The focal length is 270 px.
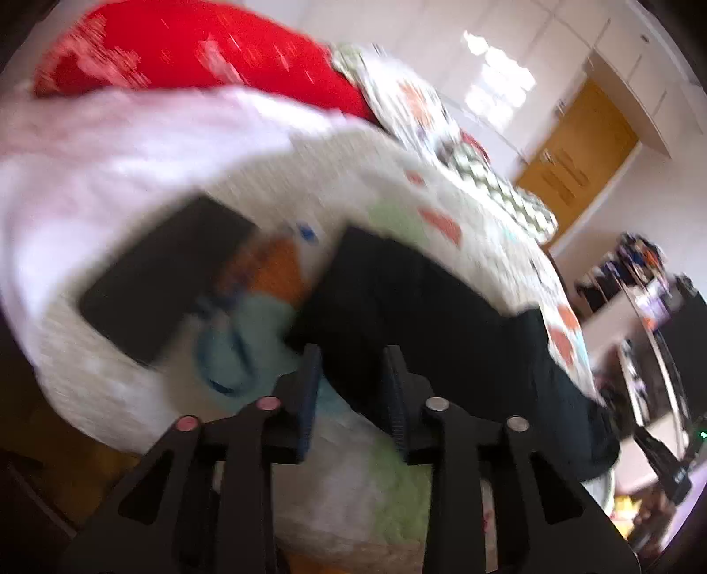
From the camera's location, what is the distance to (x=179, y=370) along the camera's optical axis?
5.11 inches

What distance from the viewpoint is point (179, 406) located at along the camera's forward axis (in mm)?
118

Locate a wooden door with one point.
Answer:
(579,163)

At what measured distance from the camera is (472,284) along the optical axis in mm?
340

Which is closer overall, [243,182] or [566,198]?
[243,182]

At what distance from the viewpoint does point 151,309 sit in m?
0.136

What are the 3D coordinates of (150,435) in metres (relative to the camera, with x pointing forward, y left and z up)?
(0.101, 0.109, -0.080)

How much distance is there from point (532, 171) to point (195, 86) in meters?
3.042

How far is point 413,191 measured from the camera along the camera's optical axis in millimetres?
454

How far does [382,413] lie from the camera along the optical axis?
16.1 cm

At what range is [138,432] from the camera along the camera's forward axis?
98 millimetres

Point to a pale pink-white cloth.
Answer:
[110, 163]

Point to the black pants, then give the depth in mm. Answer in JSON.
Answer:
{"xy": [442, 318], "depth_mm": 222}

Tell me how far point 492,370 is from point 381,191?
299 mm

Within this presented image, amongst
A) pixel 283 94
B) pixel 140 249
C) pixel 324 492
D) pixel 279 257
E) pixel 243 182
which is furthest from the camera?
pixel 283 94

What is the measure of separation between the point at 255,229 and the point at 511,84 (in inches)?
90.92

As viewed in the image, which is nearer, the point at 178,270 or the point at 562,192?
the point at 178,270

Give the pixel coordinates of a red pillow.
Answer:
[199, 48]

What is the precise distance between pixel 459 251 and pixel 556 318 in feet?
0.848

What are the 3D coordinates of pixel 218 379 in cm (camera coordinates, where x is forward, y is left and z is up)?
(13.8, 7.6, -5.3)

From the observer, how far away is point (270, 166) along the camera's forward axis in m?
0.310
